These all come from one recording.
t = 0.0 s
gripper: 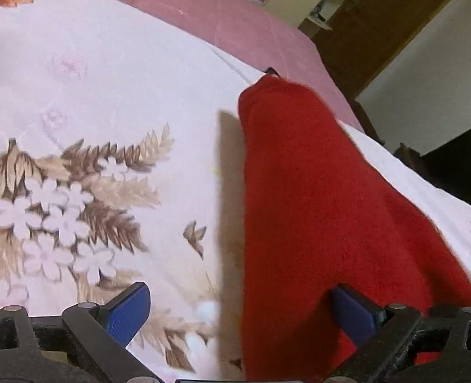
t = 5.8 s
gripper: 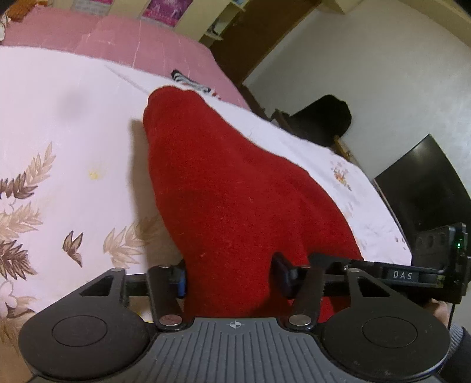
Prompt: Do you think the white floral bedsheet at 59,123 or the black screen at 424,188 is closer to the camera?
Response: The white floral bedsheet, by the look of it.

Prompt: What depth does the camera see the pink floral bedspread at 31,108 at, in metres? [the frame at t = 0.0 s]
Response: It's 0.201 m away.

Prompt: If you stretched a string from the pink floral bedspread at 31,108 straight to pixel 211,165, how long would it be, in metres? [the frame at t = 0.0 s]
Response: They're about 0.145 m apart.

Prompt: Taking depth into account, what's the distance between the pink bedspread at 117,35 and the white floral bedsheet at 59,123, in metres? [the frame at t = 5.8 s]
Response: Around 1.152 m.

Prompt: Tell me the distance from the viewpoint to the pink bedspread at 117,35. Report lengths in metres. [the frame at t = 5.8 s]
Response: About 0.800 m from the camera.

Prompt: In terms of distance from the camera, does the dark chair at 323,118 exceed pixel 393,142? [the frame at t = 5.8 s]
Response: yes

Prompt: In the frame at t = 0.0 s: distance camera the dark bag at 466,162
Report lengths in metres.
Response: About 2.092 m.

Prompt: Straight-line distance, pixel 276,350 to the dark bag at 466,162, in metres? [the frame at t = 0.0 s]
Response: I'd say 2.601 m.

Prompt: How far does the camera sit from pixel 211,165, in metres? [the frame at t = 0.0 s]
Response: I'd estimate 0.267 m.

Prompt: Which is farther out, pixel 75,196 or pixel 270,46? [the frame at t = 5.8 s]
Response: Farther: pixel 270,46

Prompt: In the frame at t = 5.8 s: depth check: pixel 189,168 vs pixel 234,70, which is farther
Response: Pixel 234,70 is further away.

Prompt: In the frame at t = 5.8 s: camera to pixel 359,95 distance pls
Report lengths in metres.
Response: Its depth is about 1.983 m.

